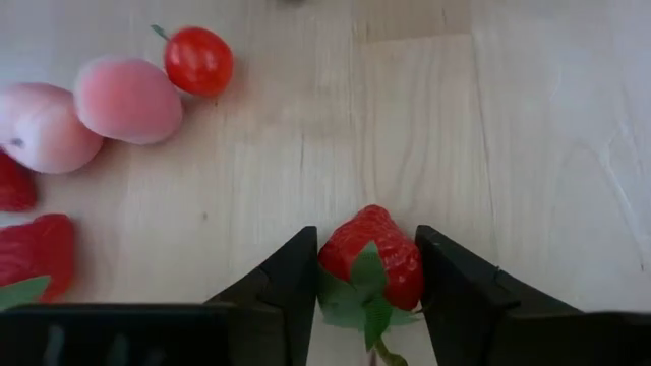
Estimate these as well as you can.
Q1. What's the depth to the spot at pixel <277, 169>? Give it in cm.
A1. Around 13 centimetres.

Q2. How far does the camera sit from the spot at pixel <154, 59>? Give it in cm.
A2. 15 centimetres, roughly.

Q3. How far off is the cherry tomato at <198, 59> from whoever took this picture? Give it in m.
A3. The cherry tomato at <198, 59> sits about 0.12 metres away.

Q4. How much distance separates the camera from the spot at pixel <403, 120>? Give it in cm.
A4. Looks like 12 centimetres.

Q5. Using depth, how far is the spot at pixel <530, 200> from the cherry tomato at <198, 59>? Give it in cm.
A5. Around 13 centimetres.

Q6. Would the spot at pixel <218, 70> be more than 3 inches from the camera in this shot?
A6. yes

